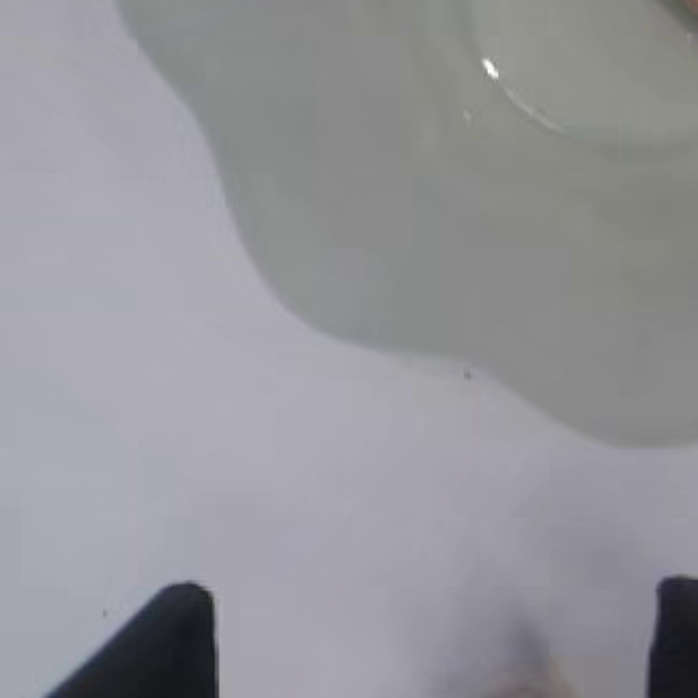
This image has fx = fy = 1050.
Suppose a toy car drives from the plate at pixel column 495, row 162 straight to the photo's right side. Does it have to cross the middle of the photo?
No
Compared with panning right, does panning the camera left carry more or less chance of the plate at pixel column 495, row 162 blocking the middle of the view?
Less
